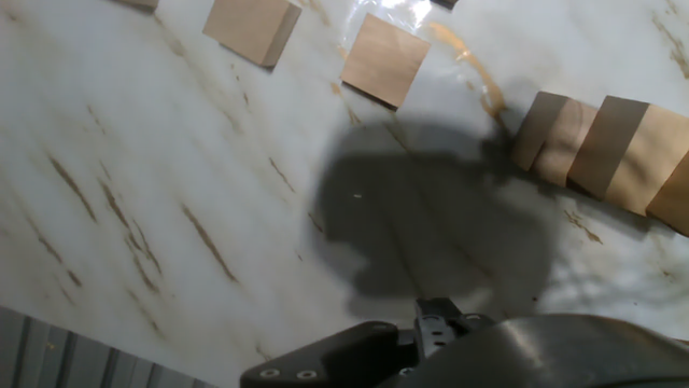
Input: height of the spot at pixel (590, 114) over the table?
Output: Its height is 2.4 inches.
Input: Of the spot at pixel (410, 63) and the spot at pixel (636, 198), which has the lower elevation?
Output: The spot at pixel (410, 63) is lower.
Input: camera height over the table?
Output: The camera is at 16.1 inches.
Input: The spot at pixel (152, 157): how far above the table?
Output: Its height is 0.0 inches.
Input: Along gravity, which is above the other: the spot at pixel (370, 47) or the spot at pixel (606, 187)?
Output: The spot at pixel (606, 187) is higher.
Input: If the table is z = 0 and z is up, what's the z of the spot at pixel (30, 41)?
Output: It's 0.0 inches up.
